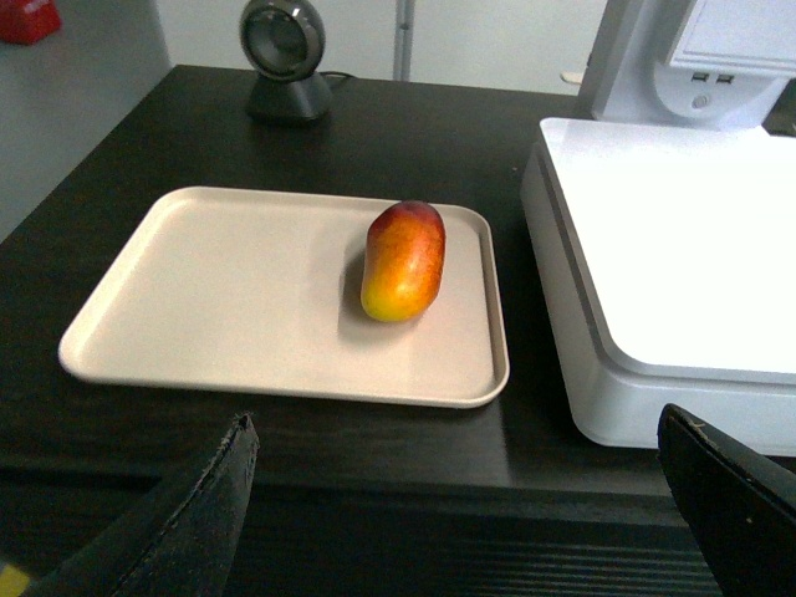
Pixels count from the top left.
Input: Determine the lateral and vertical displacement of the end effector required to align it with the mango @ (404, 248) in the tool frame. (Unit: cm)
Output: Left: 1.2 cm, down: 7.3 cm
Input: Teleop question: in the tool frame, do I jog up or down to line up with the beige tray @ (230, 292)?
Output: Down
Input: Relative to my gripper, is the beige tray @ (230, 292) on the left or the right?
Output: Left
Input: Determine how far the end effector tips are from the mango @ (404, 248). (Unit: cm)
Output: 26.5 cm
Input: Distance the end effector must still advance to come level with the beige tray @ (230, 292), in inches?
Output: 10.5 in
